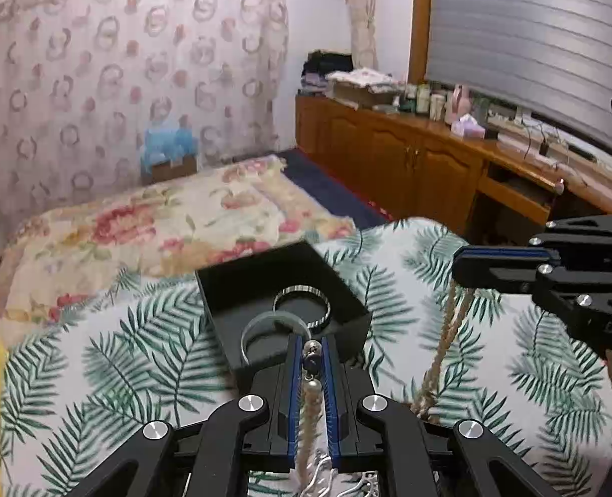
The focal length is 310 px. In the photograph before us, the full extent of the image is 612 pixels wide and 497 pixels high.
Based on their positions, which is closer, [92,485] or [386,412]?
[92,485]

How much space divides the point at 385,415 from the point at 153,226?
1101 millimetres

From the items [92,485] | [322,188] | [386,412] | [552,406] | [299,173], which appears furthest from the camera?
[299,173]

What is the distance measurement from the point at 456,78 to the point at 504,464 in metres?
2.03

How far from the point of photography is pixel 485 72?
4.412ft

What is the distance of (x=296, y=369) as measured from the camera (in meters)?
0.10

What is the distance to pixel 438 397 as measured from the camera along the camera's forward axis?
245mm

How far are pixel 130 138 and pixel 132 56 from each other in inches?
21.69

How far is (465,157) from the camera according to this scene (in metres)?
1.22

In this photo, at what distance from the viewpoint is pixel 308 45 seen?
1960 mm

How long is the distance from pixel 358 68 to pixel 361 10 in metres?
0.46

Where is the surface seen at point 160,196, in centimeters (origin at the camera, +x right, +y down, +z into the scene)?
(-60.9, -22.6, 118.5)

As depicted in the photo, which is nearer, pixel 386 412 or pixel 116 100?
pixel 386 412

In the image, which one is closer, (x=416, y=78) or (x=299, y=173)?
(x=299, y=173)

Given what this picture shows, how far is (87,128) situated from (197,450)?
209.7cm

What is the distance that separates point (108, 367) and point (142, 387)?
0.163ft

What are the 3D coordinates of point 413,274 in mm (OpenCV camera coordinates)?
(141, 34, 388)

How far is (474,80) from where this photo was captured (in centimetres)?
142.6

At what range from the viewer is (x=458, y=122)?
4.169ft

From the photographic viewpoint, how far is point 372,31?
175.2 cm

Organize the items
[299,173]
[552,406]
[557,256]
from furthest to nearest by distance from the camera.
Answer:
[299,173]
[552,406]
[557,256]

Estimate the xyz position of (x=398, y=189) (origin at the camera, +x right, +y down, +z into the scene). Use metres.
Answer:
(0.502, -0.329, 1.621)

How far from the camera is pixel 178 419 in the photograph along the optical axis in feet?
0.73
